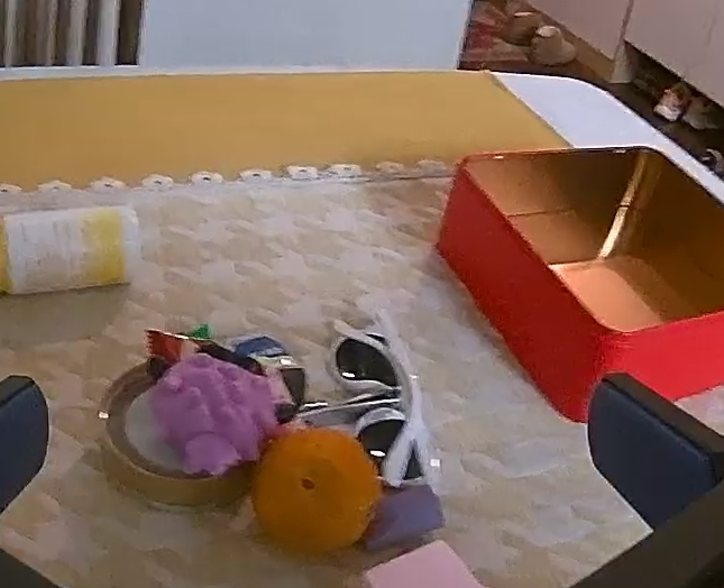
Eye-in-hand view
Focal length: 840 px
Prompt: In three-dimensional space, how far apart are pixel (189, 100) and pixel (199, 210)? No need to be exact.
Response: 0.16 metres

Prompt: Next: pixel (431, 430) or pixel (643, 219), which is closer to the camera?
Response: pixel (431, 430)

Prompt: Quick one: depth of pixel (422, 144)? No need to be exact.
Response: 0.67 metres

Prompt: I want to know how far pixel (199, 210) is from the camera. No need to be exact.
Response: 0.55 metres

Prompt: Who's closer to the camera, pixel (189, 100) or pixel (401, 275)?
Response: pixel (401, 275)

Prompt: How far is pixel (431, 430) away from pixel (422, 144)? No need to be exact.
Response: 0.31 metres

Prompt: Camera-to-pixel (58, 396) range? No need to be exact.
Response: 0.40 metres

